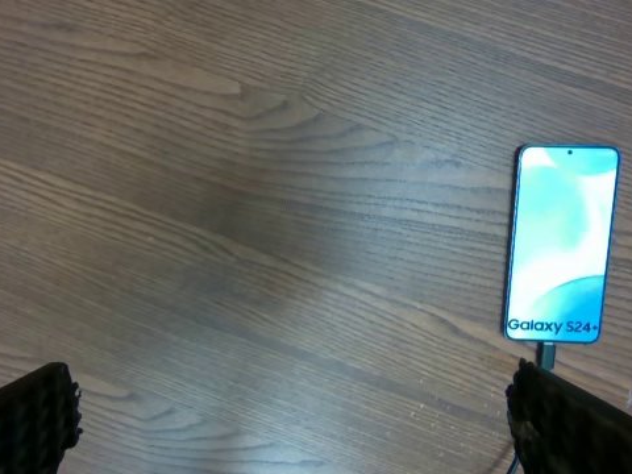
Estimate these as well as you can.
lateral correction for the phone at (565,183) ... Right.
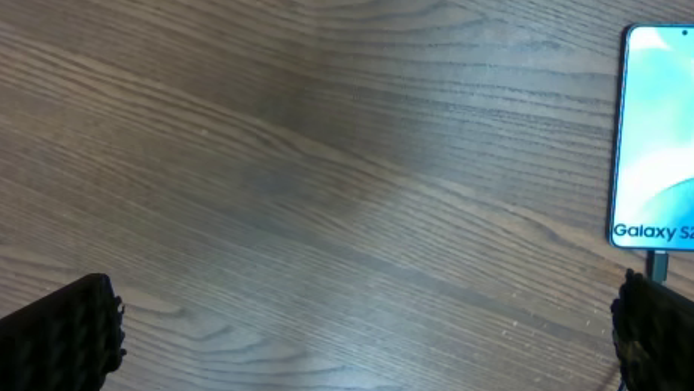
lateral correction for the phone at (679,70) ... Right.
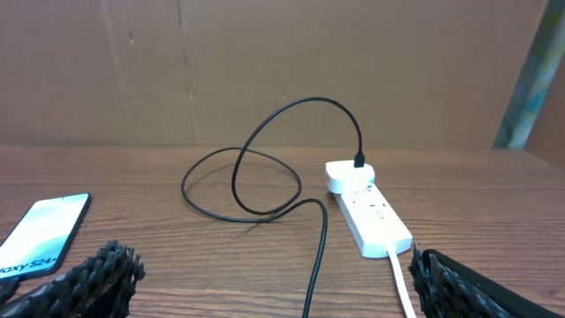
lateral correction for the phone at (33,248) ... Left.
